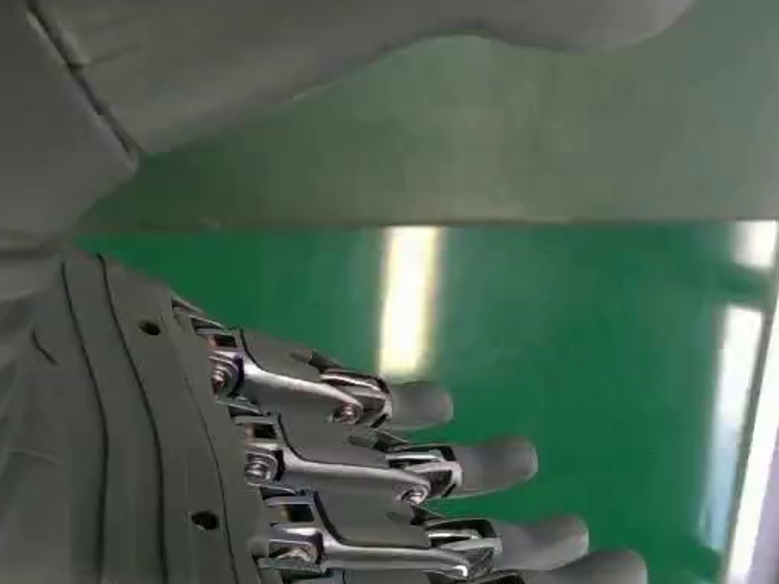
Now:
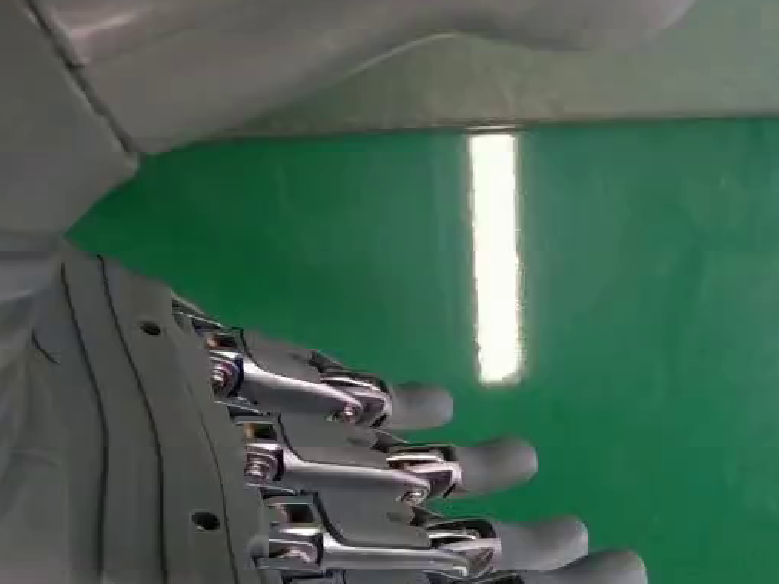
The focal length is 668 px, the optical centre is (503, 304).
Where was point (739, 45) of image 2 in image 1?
[444, 170]
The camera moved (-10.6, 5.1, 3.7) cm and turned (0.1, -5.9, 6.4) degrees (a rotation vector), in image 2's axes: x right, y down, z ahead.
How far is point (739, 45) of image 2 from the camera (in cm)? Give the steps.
Same point in image 1: (444, 170)
Lens distortion: small
Without the rotation = (444, 170) rotated by (-0.1, 5.9, -6.4) degrees = (498, 175)
Parallax in x = 498 - 739 = -241 px
Pixels from centre = 498 - 503 = -5 px
Depth = (focal length * move right - pixels from centre * move ahead) / parallax = (668 * (-10.6) - (-5) * 3.7) / (-241) = (-7080.8 - (-18.5)) / (-241) = -7062.3 / (-241) = 29.3 cm
